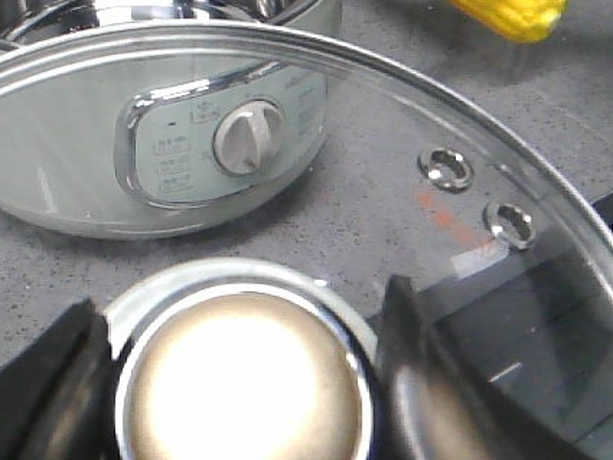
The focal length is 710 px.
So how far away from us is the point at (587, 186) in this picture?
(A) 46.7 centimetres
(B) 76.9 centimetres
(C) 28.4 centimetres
A
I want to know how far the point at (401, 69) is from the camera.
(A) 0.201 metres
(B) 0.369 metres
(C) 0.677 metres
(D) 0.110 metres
A
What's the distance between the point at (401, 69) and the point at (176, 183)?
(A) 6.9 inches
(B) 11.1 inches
A
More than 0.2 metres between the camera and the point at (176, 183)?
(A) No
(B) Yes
B
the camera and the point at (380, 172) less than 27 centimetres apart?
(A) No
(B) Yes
A
